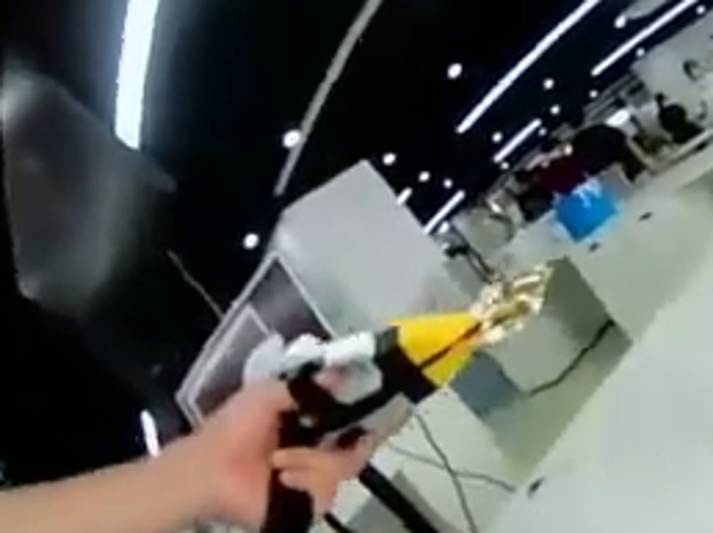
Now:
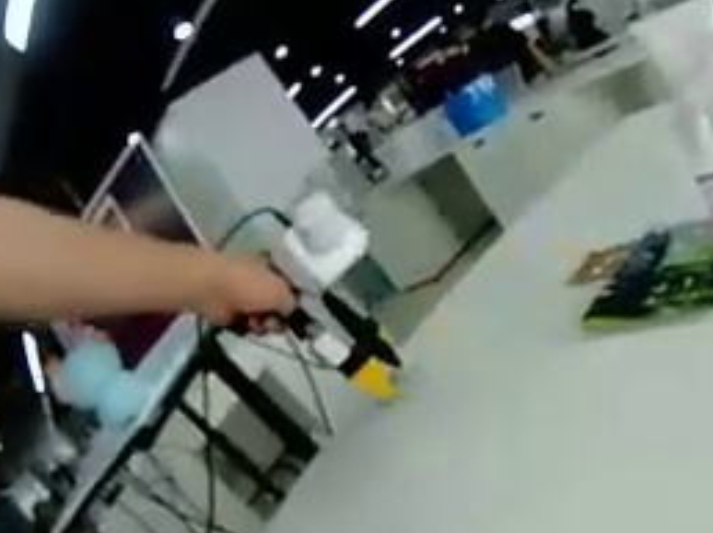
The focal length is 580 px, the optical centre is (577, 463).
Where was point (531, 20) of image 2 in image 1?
[626, 117]
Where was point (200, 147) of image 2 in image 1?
[318, 253]
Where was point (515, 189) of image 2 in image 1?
[635, 296]
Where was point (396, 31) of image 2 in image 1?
[498, 135]
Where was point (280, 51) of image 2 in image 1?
[387, 157]
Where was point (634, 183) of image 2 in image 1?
out of view
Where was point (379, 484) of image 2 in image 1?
out of view
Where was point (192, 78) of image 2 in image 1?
[304, 184]
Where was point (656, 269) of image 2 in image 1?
out of view
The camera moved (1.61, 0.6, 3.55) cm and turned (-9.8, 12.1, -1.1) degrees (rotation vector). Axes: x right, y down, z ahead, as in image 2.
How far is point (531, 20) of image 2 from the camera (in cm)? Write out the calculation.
Match in image 1: (626, 117)
Lens distortion: too large to triangulate
Depth ≈ 409.1 cm
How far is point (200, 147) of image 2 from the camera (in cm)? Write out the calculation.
Match in image 1: (318, 253)
Lens distortion: too large to triangulate
Depth ≈ 322.0 cm
